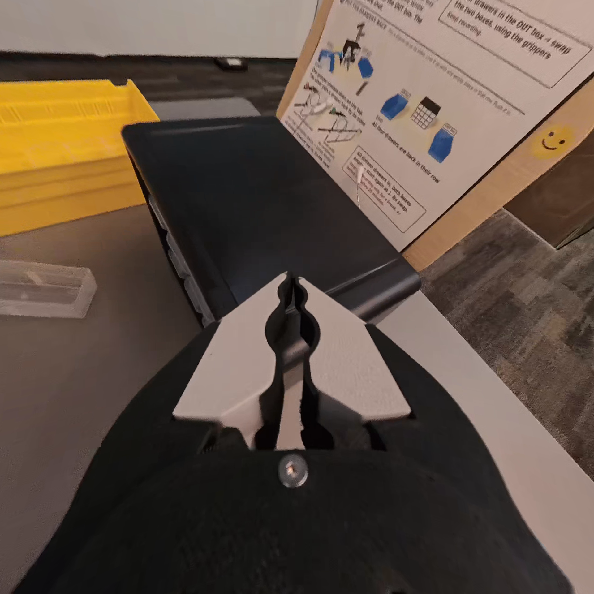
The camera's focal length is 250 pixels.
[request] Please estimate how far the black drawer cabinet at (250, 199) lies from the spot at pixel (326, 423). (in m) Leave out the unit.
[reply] 0.189
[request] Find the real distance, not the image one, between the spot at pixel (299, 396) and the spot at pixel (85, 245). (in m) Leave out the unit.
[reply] 0.404
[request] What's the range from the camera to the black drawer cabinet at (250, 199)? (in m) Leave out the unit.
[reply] 0.211
